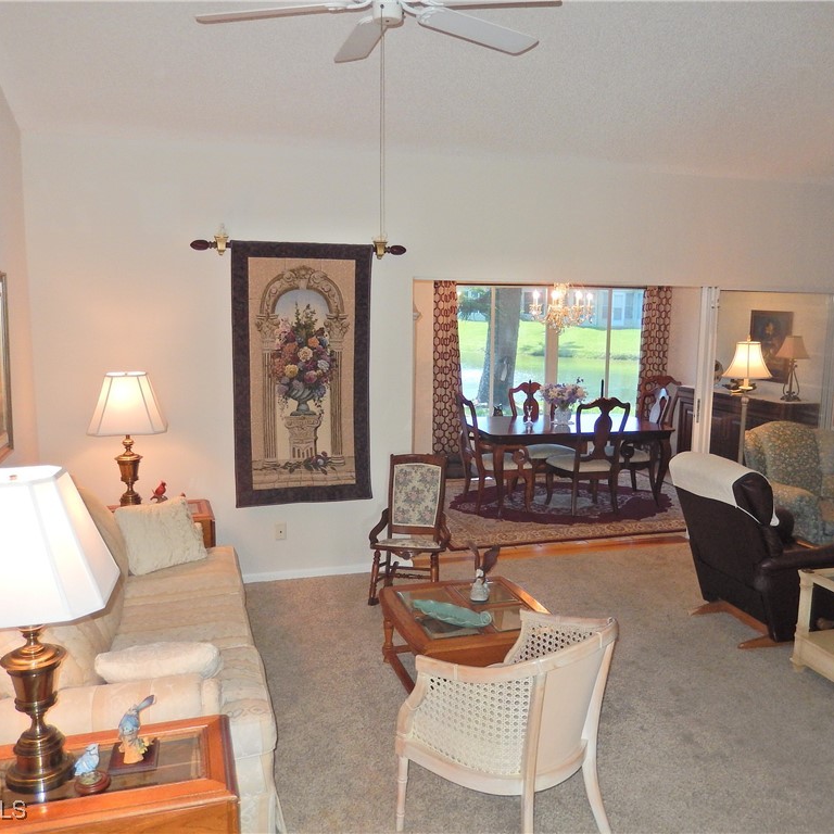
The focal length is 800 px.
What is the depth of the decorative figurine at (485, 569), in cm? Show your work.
Edge pixels: (488, 547), (484, 603)
True span ≈ 27.3 cm
Apparent span = √((488 − 484)² + (603 − 547)²) = 56 px
Depth = focal length × true span ÷ apparent span = 800 × 27.3 ÷ 56 = 390.0 cm
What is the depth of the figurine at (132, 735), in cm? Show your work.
Edge pixels: (143, 698), (134, 764)
True span ≈ 18.9 cm
Apparent span = √((143 − 134)² + (764 − 698)²) = 67 px
Depth = focal length × true span ÷ apparent span = 800 × 18.9 ÷ 67 = 225.7 cm
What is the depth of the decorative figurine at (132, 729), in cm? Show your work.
Edge pixels: (143, 698), (134, 764)
True span ≈ 18.9 cm
Apparent span = √((143 − 134)² + (764 − 698)²) = 67 px
Depth = focal length × true span ÷ apparent span = 800 × 18.9 ÷ 67 = 225.7 cm
